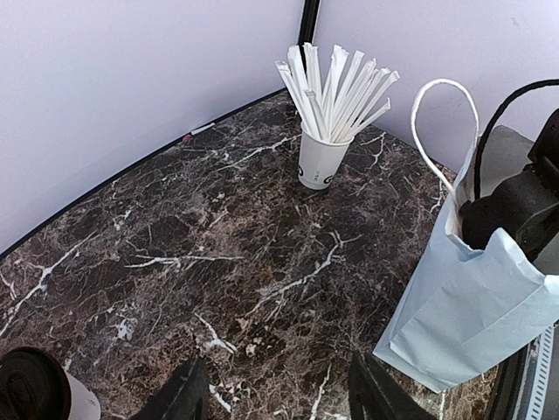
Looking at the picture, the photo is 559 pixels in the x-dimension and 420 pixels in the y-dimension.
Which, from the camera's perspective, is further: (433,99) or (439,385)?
(433,99)

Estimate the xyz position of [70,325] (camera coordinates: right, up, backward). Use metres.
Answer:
(-0.263, -0.148, -0.309)

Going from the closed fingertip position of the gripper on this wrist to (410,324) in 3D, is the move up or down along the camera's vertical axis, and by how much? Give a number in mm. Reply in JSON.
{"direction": "down", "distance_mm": 59}

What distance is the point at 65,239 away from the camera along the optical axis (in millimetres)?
393

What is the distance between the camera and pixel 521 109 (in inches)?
19.85

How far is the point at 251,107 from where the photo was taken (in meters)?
0.706

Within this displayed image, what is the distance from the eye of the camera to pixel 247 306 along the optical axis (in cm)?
36.9

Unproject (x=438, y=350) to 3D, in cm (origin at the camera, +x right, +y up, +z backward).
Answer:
(17.3, -14.5, -25.7)

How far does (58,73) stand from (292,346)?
19.46 inches

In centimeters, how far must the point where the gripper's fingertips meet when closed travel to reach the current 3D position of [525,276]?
18.0

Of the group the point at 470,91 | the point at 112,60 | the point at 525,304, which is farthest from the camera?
the point at 470,91

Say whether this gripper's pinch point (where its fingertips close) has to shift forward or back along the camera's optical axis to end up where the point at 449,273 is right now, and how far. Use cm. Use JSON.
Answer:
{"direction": "forward", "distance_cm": 11.3}

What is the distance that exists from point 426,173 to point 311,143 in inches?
12.95

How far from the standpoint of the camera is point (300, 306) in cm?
37.8

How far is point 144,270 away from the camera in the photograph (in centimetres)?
38.2

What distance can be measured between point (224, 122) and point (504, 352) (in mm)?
644

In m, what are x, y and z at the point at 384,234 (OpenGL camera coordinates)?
(0.188, -0.039, -0.478)

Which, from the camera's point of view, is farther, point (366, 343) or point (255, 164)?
point (255, 164)

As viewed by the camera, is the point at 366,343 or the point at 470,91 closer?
the point at 366,343

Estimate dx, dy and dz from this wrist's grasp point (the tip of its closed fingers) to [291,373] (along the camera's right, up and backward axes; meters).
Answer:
(0.020, -0.135, -0.224)

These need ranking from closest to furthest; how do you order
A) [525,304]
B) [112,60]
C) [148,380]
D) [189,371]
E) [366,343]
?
[189,371] → [525,304] → [148,380] → [366,343] → [112,60]

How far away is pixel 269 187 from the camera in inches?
20.50

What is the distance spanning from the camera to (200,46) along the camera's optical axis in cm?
51.9

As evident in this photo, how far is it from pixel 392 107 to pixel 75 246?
0.793 meters

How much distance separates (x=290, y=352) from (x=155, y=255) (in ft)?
0.742

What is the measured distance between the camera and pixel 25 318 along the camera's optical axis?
0.298m

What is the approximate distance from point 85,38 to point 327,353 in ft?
1.801
